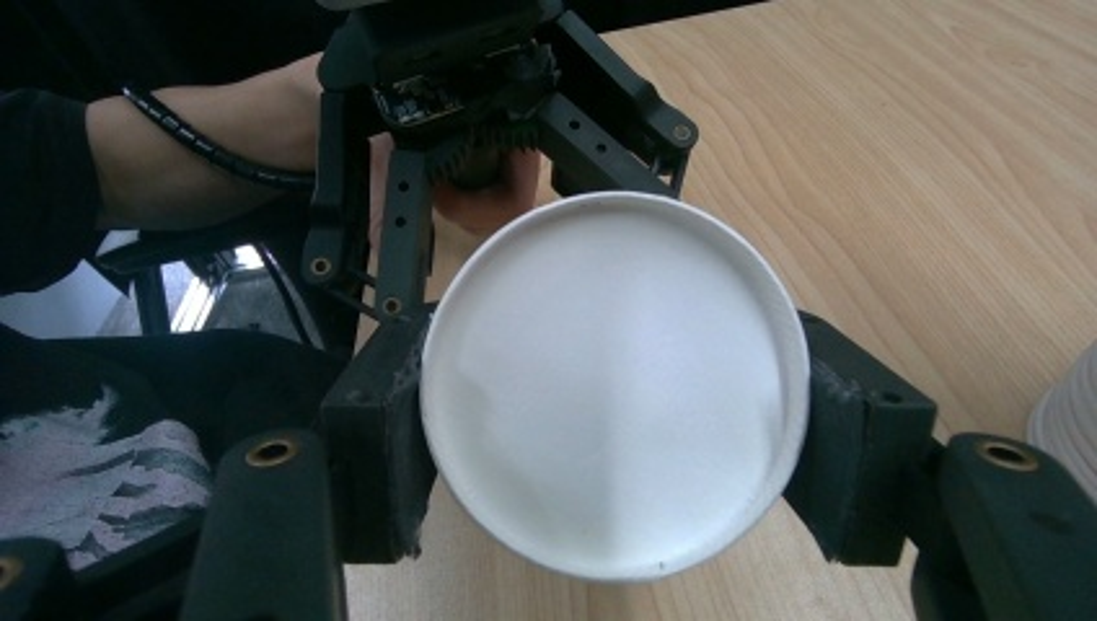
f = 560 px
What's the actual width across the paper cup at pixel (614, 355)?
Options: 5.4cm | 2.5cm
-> 5.4cm
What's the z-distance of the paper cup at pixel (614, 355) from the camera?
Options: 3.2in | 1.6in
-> 3.2in
